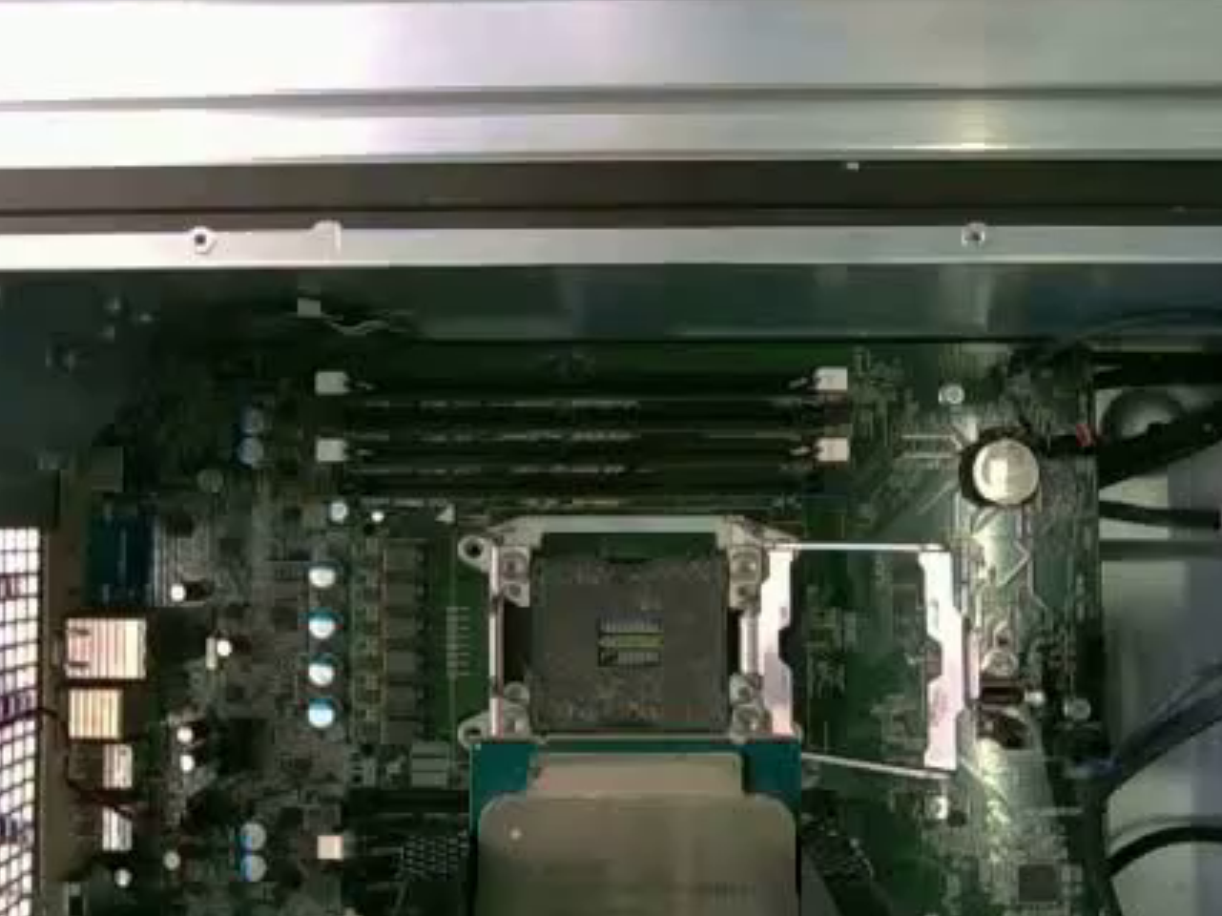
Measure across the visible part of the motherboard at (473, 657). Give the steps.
Physical size ≈ 30.0 cm
Edge pixels: (67, 655), (1100, 662)
Apparent size = √((1100 - 67)² + (662 - 655)²) = 1033 px
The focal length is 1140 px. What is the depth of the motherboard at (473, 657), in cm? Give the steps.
Depth = focal length · physical size / apparent size = 1140 · 30.0 / 1033 = 33.1 cm
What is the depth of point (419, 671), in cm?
34.2
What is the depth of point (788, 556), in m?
0.339
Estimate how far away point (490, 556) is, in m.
0.343
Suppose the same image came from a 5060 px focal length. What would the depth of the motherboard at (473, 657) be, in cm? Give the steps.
Depth = focal length · physical size / apparent size = 5060 · 30.0 / 1033 = 147.0 cm
